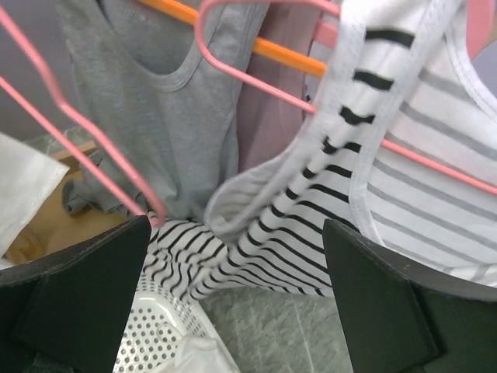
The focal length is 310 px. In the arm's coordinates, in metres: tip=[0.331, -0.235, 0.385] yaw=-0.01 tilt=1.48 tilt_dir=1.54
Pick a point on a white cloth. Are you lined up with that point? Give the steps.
White cloth: pixel (32, 175)
Where the gripper would land if lowered vertically: (182, 335)
Error right in the image ≈ -0.132 m
Error up in the image ≈ 0.054 m
Image right, in the arm's axes = (cos(yaw), sin(yaw)) = (cos(-0.01), sin(-0.01)) = (1.000, -0.010)
Image up, in the arm's axes = (-sin(yaw), cos(yaw)) = (0.010, 1.000)
Move = error right × image right + error up × image up = -0.132 × (1.000, -0.010) + 0.054 × (0.010, 1.000) = (-0.131, 0.055) m
Goal = tip + move = (0.331, -0.235) + (-0.131, 0.055) = (0.200, -0.180) m
Length of the move = √((-0.131)² + 0.055²) = 0.142 m
Lined up (within 0.02 m)? 0.142 ≥ 0.02, so no
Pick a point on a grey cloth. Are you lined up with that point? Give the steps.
Grey cloth: pixel (147, 87)
Where the gripper would land if lowered vertically: (182, 335)
Error right in the image ≈ -0.079 m
Error up in the image ≈ 0.185 m
Image right, in the arm's axes = (cos(yaw), sin(yaw)) = (cos(-0.01), sin(-0.01)) = (1.000, -0.010)
Image up, in the arm's axes = (-sin(yaw), cos(yaw)) = (0.010, 1.000)
Move = error right × image right + error up × image up = -0.079 × (1.000, -0.010) + 0.185 × (0.010, 1.000) = (-0.077, 0.186) m
Goal = tip + move = (0.331, -0.235) + (-0.077, 0.186) = (0.254, -0.049) m
Length of the move = √((-0.077)² + 0.186²) = 0.201 m
Lined up (within 0.02 m)? 0.201 ≥ 0.02, so no
